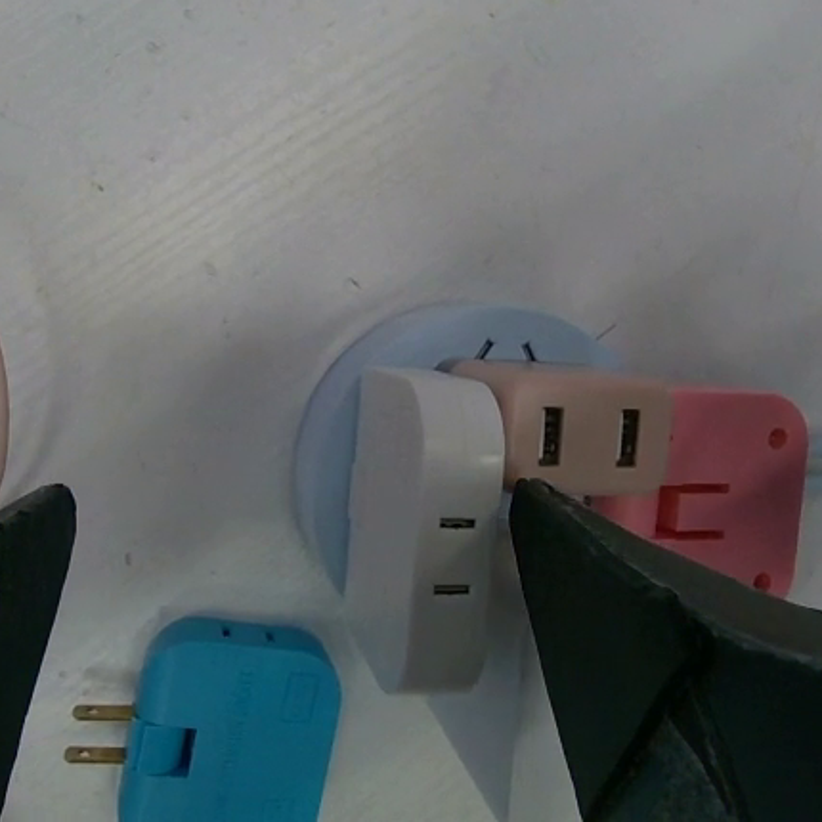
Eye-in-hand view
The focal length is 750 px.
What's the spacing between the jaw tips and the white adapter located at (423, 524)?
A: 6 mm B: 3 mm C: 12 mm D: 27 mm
D
